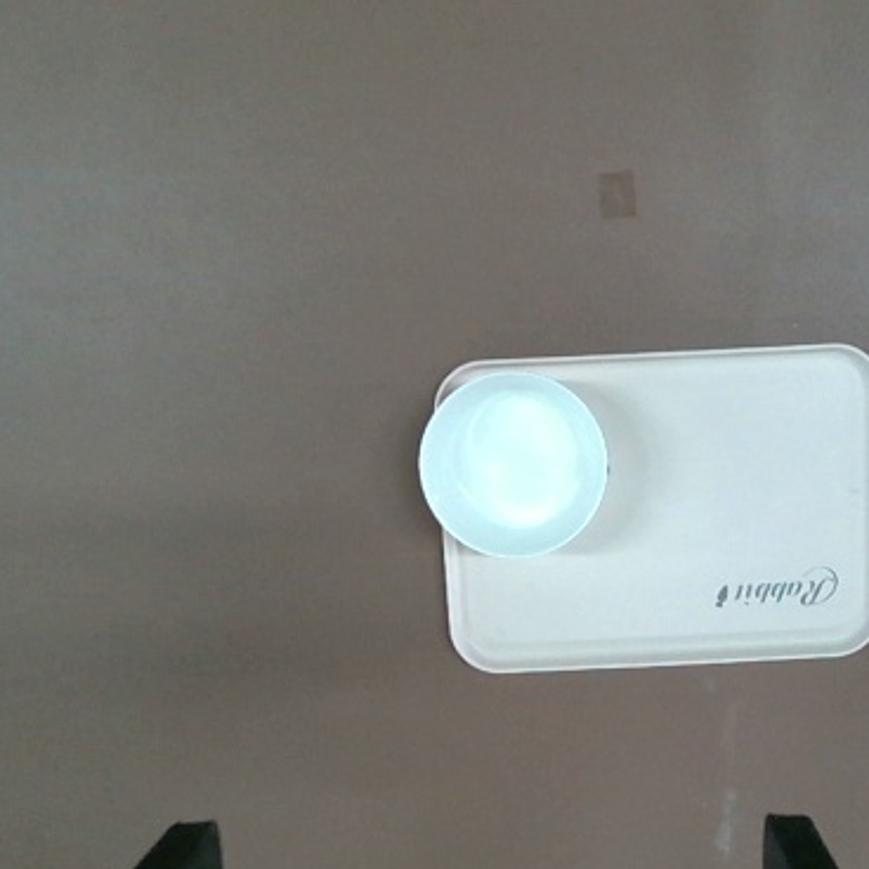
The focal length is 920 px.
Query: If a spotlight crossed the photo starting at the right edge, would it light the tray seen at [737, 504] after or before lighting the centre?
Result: before
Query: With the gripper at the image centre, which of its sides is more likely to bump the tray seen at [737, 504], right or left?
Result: right
